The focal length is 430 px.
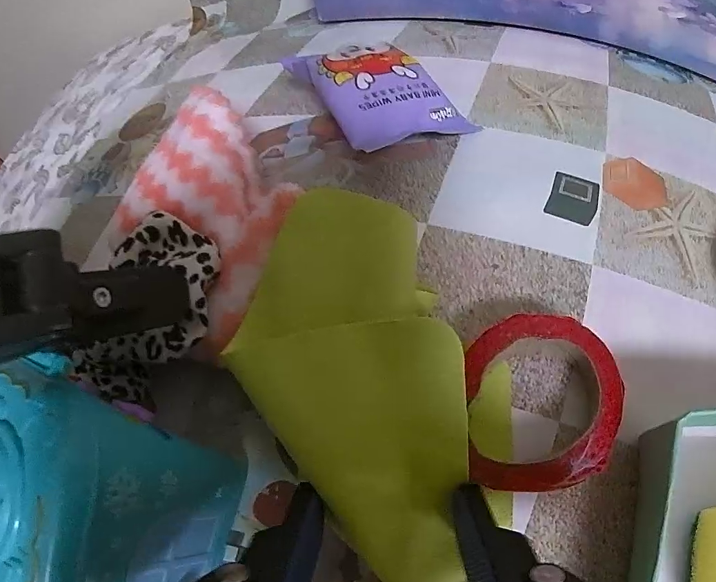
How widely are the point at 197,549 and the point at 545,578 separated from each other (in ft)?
0.33

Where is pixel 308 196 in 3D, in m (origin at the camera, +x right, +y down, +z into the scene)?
(-0.016, -0.030, 0.133)

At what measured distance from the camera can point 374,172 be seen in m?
0.19

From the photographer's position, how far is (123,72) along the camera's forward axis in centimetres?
38.1

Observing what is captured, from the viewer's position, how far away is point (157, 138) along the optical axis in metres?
0.27

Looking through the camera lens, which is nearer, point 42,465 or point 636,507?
point 42,465

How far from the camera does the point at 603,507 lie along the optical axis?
102 mm

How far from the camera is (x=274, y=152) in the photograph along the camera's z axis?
214 mm

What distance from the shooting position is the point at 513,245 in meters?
0.15

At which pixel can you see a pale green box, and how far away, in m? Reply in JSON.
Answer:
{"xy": [654, 504], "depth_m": 0.081}

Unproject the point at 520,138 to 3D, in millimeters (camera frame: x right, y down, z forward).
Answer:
(71, -73, 176)

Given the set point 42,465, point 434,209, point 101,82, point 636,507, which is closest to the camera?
point 42,465

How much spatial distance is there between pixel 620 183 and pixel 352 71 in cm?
12.7

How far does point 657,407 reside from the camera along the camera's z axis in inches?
4.35

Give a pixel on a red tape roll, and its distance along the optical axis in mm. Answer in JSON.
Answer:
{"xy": [543, 400], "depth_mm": 123}

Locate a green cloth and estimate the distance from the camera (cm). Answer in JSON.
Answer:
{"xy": [357, 373], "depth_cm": 10.8}

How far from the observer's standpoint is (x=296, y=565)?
0.07 meters

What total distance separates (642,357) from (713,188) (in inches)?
3.98

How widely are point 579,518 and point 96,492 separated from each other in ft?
0.43

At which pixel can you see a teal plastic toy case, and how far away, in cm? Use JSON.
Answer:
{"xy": [54, 518], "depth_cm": 6.0}
